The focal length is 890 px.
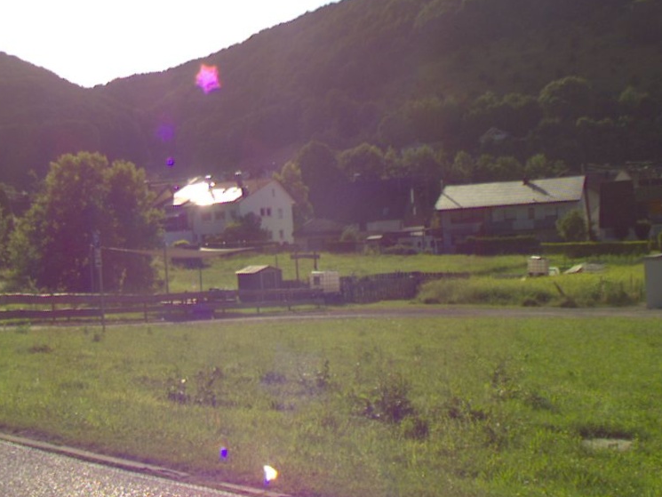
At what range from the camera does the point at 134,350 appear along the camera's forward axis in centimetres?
1767

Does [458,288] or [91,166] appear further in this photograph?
[91,166]

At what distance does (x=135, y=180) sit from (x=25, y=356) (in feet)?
140

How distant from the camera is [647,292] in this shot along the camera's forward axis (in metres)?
46.0

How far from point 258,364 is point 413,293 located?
3477 centimetres

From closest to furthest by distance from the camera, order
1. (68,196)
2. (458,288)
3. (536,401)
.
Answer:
(536,401), (458,288), (68,196)

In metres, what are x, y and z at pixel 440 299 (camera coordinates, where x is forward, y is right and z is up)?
(42.90, 4.89, -2.30)

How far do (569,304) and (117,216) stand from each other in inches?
1113

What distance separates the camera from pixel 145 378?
41.8ft

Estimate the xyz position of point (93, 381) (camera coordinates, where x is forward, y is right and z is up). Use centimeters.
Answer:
(1272, -351, -191)

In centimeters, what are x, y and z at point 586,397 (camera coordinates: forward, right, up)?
(1045, 275, -160)

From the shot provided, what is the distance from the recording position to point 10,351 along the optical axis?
1656 centimetres

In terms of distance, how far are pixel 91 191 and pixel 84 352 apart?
132ft

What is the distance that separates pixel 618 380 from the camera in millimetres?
13719

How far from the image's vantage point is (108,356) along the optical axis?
15959 mm

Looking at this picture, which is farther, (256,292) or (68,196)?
(68,196)

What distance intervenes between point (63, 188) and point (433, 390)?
1867 inches

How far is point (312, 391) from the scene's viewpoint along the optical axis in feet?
36.8

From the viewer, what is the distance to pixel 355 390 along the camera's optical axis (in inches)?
444

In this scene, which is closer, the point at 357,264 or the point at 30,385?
the point at 30,385

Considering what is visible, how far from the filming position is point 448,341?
67.3ft

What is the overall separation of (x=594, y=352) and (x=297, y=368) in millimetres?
7542

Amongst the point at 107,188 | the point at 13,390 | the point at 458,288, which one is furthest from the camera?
the point at 107,188
